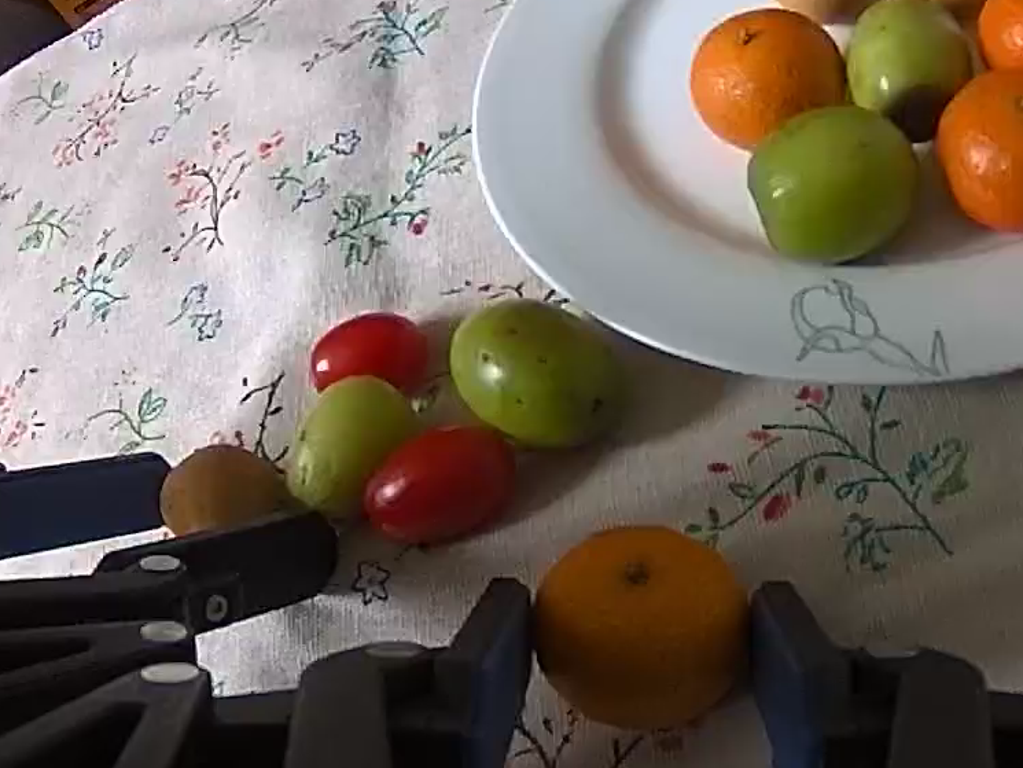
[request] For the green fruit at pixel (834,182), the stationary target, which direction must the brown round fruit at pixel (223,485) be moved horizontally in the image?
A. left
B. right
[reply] B. right
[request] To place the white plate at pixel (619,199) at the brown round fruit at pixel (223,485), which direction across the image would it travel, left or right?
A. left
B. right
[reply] A. left
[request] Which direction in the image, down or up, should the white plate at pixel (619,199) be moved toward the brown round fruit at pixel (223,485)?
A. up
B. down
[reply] B. down
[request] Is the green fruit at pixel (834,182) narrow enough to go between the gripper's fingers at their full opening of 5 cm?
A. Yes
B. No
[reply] A. Yes
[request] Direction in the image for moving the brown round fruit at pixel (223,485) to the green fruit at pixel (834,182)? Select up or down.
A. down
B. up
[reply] B. up
